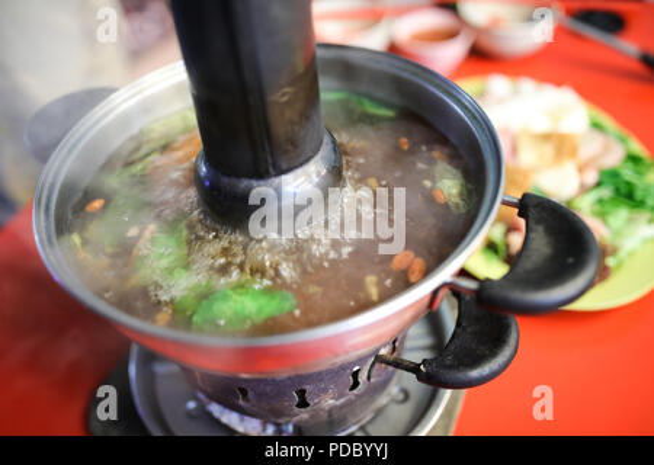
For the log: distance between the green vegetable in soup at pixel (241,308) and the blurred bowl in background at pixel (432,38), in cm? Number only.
57.6
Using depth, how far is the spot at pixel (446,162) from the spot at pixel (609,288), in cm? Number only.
20.3
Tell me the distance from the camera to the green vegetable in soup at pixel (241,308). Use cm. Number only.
40.3
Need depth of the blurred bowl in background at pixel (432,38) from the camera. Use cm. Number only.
86.0
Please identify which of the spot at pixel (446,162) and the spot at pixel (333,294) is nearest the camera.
spot at pixel (333,294)
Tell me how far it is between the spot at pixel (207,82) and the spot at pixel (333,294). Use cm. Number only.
14.7
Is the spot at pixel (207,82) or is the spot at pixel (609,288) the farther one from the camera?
spot at pixel (609,288)
